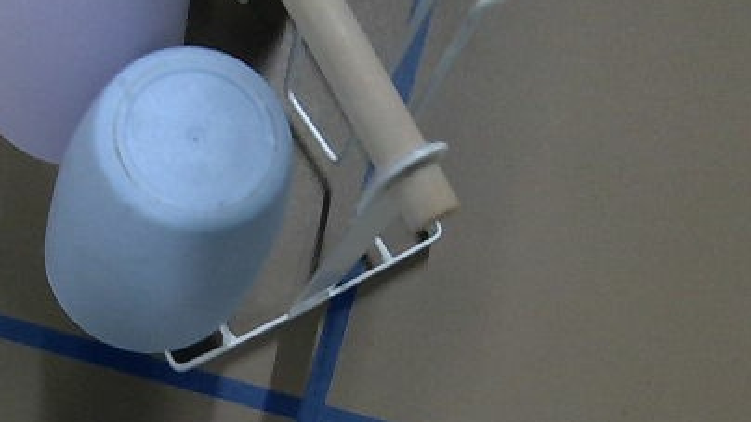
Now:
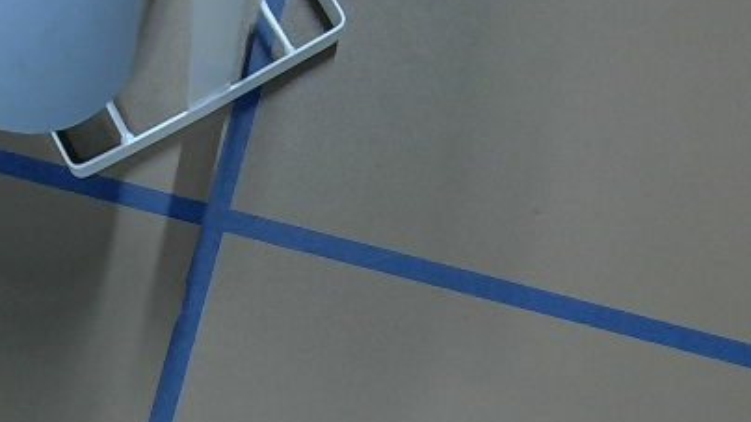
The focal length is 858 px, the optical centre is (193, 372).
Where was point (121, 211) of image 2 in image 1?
[219, 404]
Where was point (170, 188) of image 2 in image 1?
[266, 383]
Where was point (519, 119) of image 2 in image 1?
[603, 323]
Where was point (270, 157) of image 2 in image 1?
[363, 355]
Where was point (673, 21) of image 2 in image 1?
[749, 231]
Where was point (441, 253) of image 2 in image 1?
out of view
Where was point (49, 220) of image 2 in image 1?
[148, 412]
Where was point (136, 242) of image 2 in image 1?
out of view
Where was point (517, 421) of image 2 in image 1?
out of view
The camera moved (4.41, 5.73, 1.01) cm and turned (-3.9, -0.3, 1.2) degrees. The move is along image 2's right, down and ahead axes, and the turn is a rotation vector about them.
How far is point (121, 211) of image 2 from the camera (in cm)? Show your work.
Same point in image 1: (219, 404)
Lens distortion: small
With the camera's turn undone = (219, 404) rotated by (3.9, 0.3, -1.2) degrees = (224, 345)
Disparity in y = 345 - 211 = 134 px
Pixels from centre = 345 - 372 = -27 px
Depth = (focal length * move down - pixels from centre * move ahead) / disparity = (858 * 5.73 - (-27) * 1.01) / 134 = (4916.34 - (-27.27)) / 134 = 4943.61 / 134 = 36.9 cm
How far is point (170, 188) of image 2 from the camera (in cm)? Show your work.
Same point in image 1: (266, 383)
Lens distortion: small
With the camera's turn undone = (266, 383) rotated by (3.9, 0.3, -1.2) degrees = (270, 323)
Disparity in y = 323 - 188 = 135 px
Pixels from centre = 323 - 372 = -49 px
Depth = (focal length * move down - pixels from centre * move ahead) / disparity = (858 * 5.73 - (-49) * 1.01) / 135 = (4916.34 - (-49.49)) / 135 = 4965.83 / 135 = 36.8 cm
